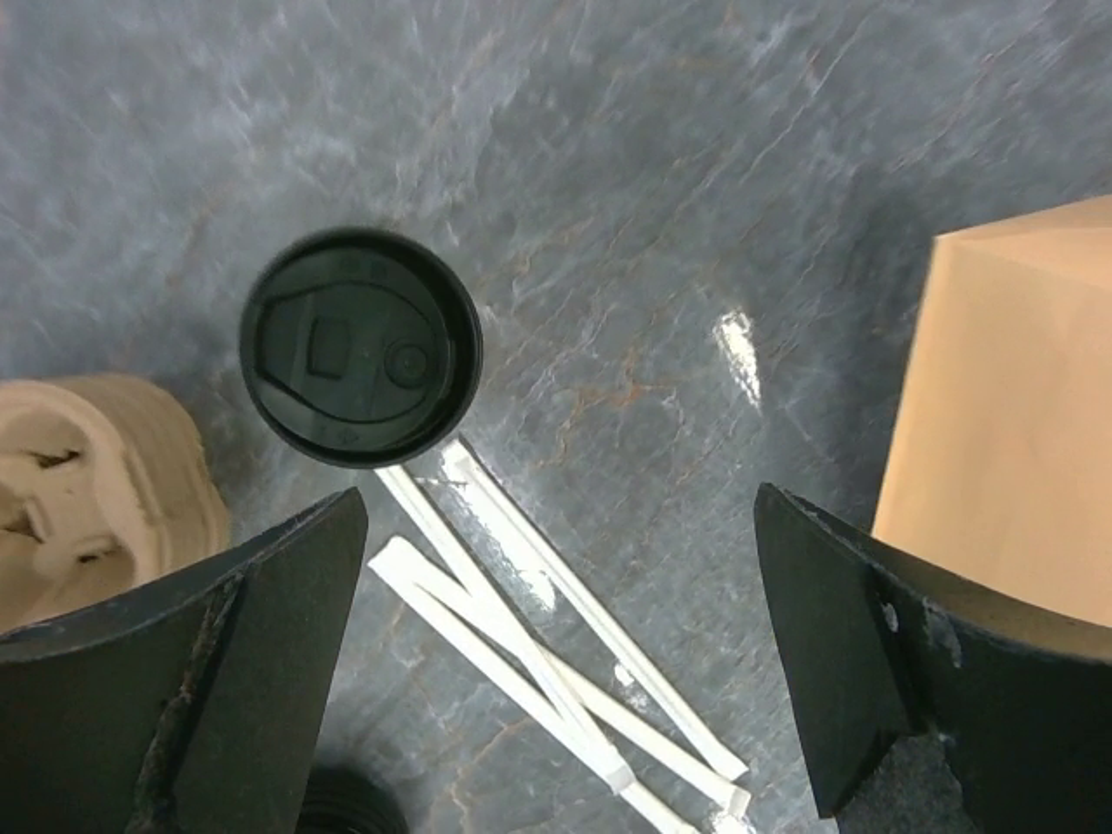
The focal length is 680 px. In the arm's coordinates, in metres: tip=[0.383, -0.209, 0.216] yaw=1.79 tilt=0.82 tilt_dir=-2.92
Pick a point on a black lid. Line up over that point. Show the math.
Black lid: pixel (360, 348)
Going straight down, the gripper lands at: (561, 430)
Offset right in the image ≈ -0.071 m
Offset up in the image ≈ 0.037 m
Image right, in the arm's axes = (cos(yaw), sin(yaw)) = (cos(1.79), sin(1.79)) = (-0.217, 0.976)
Image up, in the arm's axes = (-sin(yaw), cos(yaw)) = (-0.976, -0.217)
Move = offset right × image right + offset up × image up = -0.071 × (-0.217, 0.976) + 0.037 × (-0.976, -0.217) = (-0.021, -0.077) m
New position = tip + move = (0.383, -0.209) + (-0.021, -0.077) = (0.362, -0.286) m
Length of the move = √((-0.021)² + (-0.077)²) = 0.080 m
Lined up to begin with (within 0.02 m)? 0.080 ≥ 0.02, so no
